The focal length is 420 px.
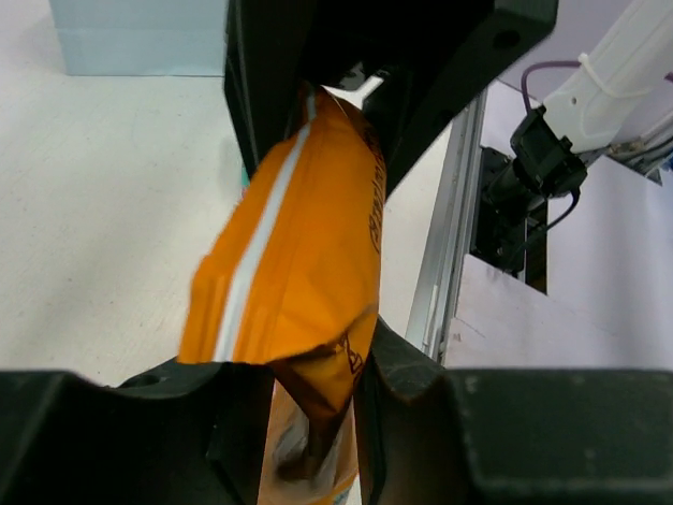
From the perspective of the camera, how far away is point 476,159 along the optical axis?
1.963 feet

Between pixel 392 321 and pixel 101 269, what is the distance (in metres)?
0.270

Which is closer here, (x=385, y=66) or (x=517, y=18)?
(x=517, y=18)

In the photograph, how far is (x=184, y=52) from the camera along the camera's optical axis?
463 mm

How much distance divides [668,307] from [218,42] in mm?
676

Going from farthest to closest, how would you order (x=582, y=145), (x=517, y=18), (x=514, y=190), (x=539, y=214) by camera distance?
1. (x=539, y=214)
2. (x=514, y=190)
3. (x=582, y=145)
4. (x=517, y=18)

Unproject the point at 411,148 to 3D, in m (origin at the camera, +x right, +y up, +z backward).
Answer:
(0.027, 0.038, -0.154)

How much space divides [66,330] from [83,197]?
0.128m

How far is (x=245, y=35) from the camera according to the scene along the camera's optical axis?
0.114 meters

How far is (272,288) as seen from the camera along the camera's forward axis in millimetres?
81

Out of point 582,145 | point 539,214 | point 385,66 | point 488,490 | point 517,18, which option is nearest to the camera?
point 488,490

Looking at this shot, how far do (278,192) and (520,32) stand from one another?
0.257 feet

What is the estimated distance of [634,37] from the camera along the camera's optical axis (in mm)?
343

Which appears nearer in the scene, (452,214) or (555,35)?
(452,214)

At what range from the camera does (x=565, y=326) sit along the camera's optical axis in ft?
1.640

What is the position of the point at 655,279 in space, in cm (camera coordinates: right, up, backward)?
(45.5, -3.9, -60.4)

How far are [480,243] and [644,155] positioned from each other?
0.438 metres

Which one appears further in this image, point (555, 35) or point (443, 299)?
point (555, 35)

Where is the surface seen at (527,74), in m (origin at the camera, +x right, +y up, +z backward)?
(0.313, 0.291, -0.695)

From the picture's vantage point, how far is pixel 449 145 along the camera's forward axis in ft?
1.973

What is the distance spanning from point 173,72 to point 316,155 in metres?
0.447

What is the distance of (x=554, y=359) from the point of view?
468 mm

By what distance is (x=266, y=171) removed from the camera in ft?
0.369
